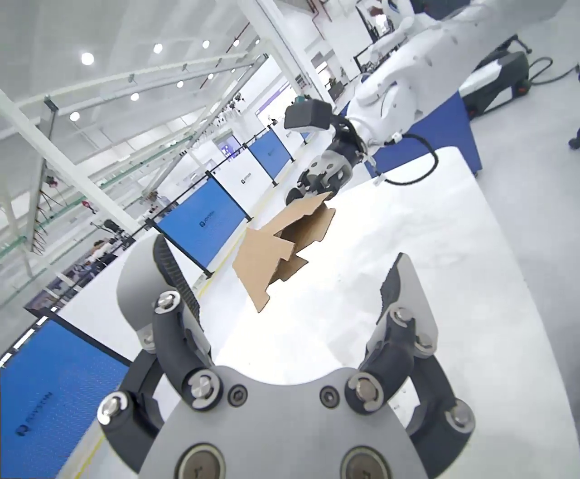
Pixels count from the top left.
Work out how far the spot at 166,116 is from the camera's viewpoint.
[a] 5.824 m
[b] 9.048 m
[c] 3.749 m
a
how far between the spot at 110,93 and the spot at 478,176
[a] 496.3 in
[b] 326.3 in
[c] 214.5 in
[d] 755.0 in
c
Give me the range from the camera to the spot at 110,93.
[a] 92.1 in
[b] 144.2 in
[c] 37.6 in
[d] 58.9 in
b
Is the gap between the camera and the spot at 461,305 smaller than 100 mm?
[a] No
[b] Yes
a
